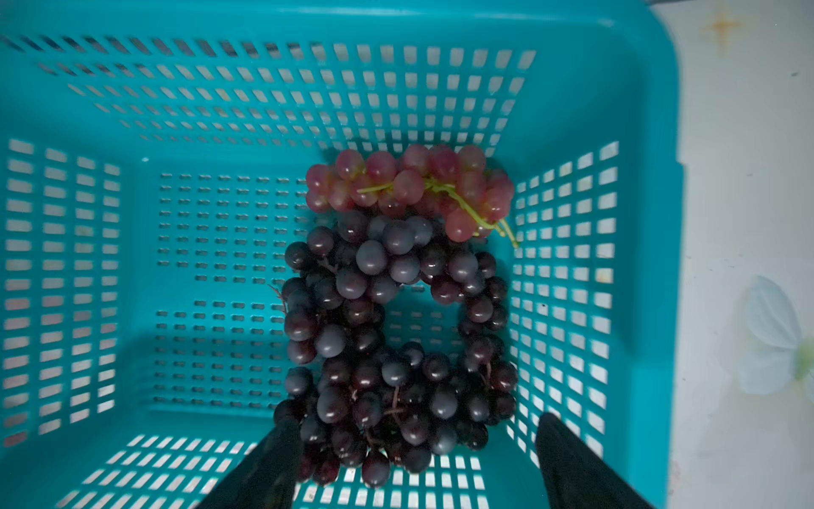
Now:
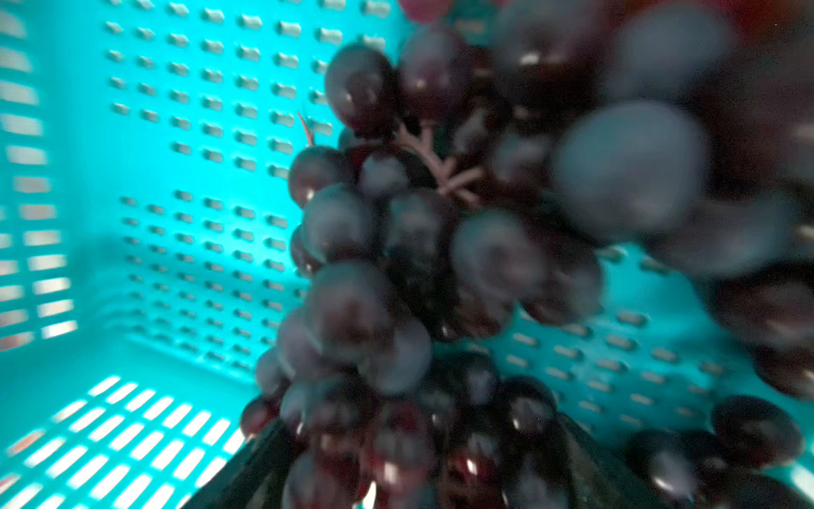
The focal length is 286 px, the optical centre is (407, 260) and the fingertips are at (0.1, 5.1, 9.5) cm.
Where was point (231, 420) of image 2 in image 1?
[230, 439]
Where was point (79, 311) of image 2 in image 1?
[119, 393]
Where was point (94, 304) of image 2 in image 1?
[129, 386]
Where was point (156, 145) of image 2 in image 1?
[184, 279]
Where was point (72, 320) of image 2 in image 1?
[114, 399]
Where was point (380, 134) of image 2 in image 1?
[311, 267]
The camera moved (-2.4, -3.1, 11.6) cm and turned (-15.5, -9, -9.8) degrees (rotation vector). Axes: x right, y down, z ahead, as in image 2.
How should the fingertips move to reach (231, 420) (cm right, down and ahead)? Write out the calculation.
Match in image 1: (230, 439)
Lens distortion: small
Without the rotation = (230, 439) rotated by (15.5, 9, 9.8) degrees = (284, 314)
Shift in y = 314 − 420 = -106 px
Pixels from centre = 314 − 260 = 54 px
Depth = (focal length × move down − pixels from centre × move ahead) / shift = (286 × (-3.1) − 54 × 11.6) / (-106) = (-886.6 − 626.4) / (-106) = -1513 / (-106) = 14.3 cm
Right of the camera ≈ -8.9 cm
Down from the camera ≈ 7.5 cm
Offset = (right, down, depth) − fingertips = (-8.9, 7.5, 14.3) − (0.1, 5.1, 9.5) = (-9.0, 2.4, 4.8) cm
Would the fingertips close on that exact spot? no
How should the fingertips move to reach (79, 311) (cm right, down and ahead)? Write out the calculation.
Match in image 1: (119, 393)
Lens distortion: small
Without the rotation = (119, 393) rotated by (15.5, 9, 9.8) degrees = (201, 260)
Shift in x = 201 − 79 = 122 px
Pixels from centre = 201 − 407 = -206 px
Depth = (focal length × move right − pixels from centre × move ahead) / shift = (286 × (-2.4) − (-206) × 11.6) / 122 = (-686.4 − (-2389.6)) / 122 = 1703.2 / 122 = 14.0 cm
Right of the camera ≈ -16.1 cm
Down from the camera ≈ 2.3 cm
Offset = (right, down, depth) − fingertips = (-16.1, 2.3, 14.0) − (0.1, 5.1, 9.5) = (-16.2, -2.8, 4.5) cm
Would the fingertips close on that exact spot? no
